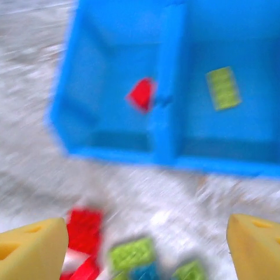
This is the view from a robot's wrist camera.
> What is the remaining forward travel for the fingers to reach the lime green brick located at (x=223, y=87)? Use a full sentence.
For the fingertips to be even with the lime green brick located at (x=223, y=87), the arm must advance 273 millimetres.
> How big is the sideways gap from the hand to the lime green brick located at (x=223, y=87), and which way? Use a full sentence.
To line the gripper up with the lime green brick located at (x=223, y=87), it needs to move 119 millimetres to the right.
